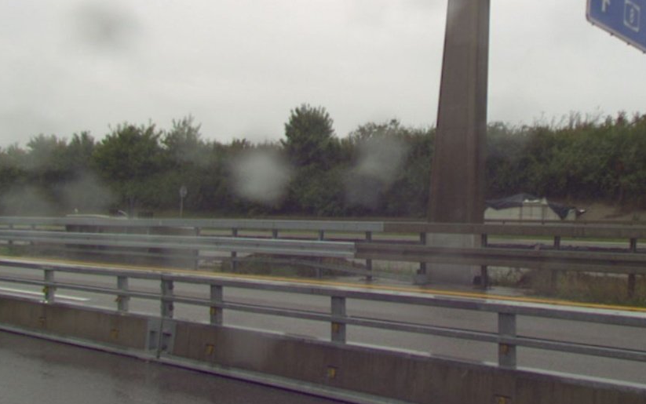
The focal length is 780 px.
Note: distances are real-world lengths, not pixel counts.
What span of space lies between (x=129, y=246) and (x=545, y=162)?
28.3 m

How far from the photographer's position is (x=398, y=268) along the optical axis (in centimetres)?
1669

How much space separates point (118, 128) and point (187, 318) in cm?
5669

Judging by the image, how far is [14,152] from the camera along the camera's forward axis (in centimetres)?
7906

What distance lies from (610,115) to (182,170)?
31151mm

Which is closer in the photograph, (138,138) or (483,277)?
(483,277)

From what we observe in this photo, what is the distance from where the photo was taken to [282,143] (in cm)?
5484

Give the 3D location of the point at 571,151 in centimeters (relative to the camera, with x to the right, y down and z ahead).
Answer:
(1304, -256, 4094)

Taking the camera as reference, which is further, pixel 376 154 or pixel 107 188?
pixel 107 188

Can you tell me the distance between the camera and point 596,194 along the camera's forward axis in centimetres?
4040

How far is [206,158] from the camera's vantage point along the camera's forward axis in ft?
195

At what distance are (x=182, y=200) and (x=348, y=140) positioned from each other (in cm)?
1489

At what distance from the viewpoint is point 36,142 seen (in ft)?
247

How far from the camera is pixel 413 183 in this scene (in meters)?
44.5

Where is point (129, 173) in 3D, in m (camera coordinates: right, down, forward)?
(-15.79, -2.24, 64.00)

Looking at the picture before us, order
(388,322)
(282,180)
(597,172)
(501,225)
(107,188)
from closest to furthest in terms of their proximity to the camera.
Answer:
(388,322), (501,225), (597,172), (282,180), (107,188)

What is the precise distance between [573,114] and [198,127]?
2941cm

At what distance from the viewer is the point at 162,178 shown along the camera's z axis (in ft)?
205

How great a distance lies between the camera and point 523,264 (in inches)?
511

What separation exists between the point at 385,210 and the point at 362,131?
256 inches

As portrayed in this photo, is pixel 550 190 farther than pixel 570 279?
Yes

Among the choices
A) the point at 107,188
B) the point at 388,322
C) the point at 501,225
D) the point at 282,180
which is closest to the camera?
the point at 388,322

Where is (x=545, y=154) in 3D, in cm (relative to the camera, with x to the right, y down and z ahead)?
(1191, -246, 4185)
